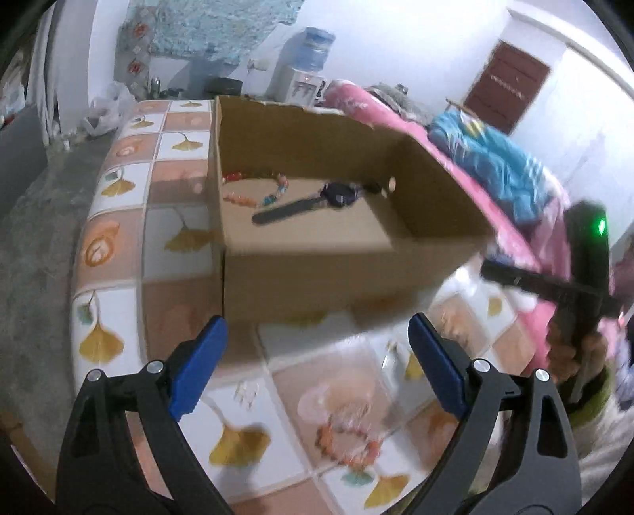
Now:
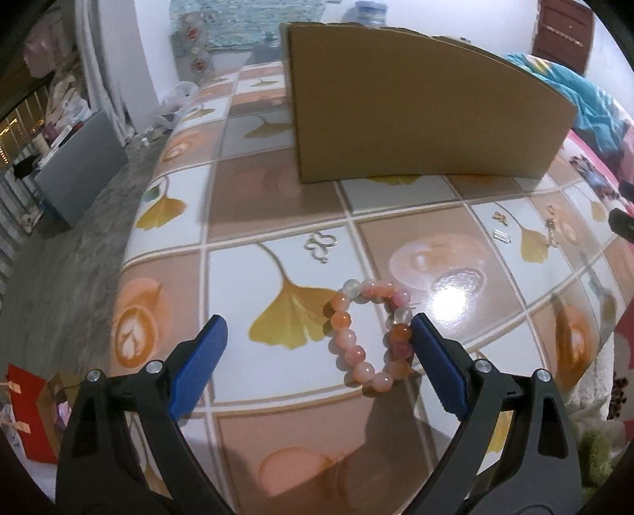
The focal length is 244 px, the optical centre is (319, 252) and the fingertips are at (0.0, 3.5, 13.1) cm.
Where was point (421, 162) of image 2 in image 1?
[330, 307]
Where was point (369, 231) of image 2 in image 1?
[283, 380]
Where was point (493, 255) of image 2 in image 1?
[379, 386]
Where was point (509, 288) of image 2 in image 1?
[389, 410]
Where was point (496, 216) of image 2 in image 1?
[389, 346]
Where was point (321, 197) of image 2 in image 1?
[243, 348]
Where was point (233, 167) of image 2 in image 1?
[159, 299]
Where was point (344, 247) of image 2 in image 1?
[264, 396]
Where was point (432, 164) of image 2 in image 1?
[339, 305]
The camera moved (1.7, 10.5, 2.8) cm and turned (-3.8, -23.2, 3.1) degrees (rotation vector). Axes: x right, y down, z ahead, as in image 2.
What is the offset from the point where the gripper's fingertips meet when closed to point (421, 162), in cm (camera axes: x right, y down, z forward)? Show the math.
Match in image 1: (330, 307)
Lens distortion: too large to triangulate
Depth by eye ≈ 17.1 cm
Right of the camera ≈ 8.0 cm
Down from the camera ≈ -7.1 cm
Offset = (right, down, depth) - fingertips = (8.0, -7.1, 17.1) - (0.0, 3.5, 13.1) = (8.0, -10.6, 4.0) cm
If I closed now, would that point be between the fingertips? no
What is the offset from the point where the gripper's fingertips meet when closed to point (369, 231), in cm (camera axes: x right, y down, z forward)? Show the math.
Match in image 1: (283, 380)
Lens distortion: too large to triangulate
Depth by eye ≈ 15.2 cm
Right of the camera = (x - centre x) · depth / focal length = (369 - 319) · 15.2 / 244 = 3.1 cm
Down from the camera = (y - centre y) · depth / focal length = (231 - 252) · 15.2 / 244 = -1.3 cm
Offset = (right, down, depth) - fingertips = (3.1, -1.3, 15.2) - (0.0, 3.5, 13.1) = (3.1, -4.8, 2.1) cm
If I closed now, would that point be between the fingertips? no
